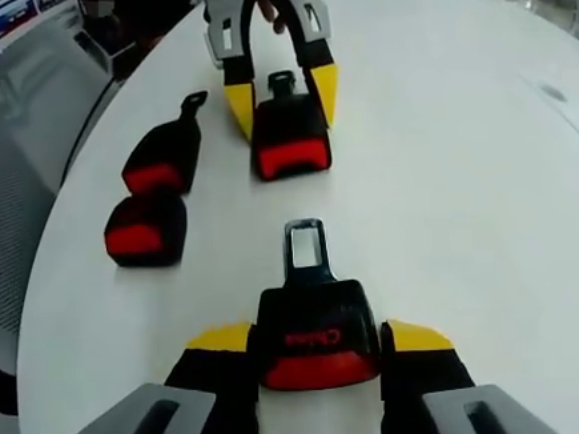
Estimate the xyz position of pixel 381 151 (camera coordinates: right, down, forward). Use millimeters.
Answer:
(67, -48, 194)

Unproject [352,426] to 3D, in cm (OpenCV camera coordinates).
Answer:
(2.6, 9.4, 9.8)

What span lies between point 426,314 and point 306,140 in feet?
0.40

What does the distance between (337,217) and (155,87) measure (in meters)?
0.34

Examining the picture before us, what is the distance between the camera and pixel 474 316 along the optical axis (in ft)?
0.38

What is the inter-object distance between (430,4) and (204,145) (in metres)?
0.64

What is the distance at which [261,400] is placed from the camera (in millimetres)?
111

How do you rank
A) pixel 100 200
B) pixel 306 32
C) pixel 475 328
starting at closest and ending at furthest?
pixel 475 328, pixel 306 32, pixel 100 200

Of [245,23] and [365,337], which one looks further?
[245,23]

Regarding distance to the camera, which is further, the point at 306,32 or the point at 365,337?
the point at 306,32

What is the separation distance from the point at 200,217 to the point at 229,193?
0.086 feet

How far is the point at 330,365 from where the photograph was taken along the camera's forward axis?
0.10 meters

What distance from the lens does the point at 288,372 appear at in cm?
9.6

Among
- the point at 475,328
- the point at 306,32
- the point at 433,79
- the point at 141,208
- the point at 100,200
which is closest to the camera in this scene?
the point at 475,328

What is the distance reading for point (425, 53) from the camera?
0.29 metres

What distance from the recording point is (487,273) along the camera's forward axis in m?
0.13

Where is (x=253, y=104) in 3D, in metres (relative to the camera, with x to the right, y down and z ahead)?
(-0.028, -0.085, 0.202)

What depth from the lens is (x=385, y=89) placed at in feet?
0.80

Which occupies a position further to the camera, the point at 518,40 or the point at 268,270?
the point at 518,40

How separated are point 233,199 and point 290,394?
127mm

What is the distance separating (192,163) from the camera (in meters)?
0.20

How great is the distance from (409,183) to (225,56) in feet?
0.52

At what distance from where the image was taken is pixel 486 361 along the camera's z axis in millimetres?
100
